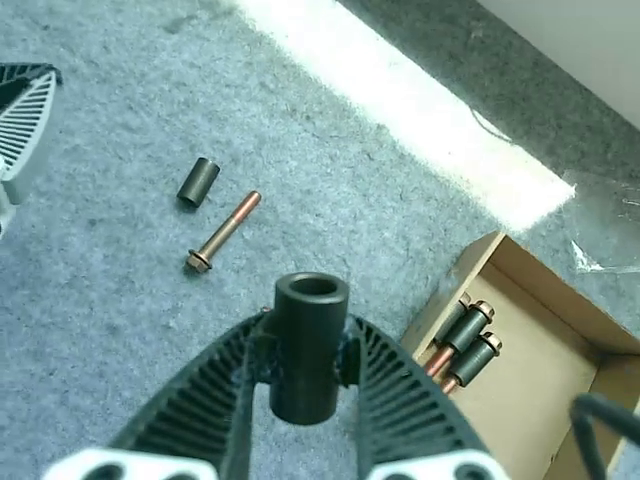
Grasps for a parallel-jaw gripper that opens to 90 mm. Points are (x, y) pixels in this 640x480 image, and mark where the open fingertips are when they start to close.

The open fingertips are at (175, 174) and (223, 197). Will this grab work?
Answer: Yes

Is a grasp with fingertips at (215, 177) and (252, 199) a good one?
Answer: No

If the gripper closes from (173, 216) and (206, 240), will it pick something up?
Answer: No

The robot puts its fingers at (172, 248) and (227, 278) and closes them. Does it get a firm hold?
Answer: Yes

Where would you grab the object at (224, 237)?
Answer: [[208, 219], [246, 242]]

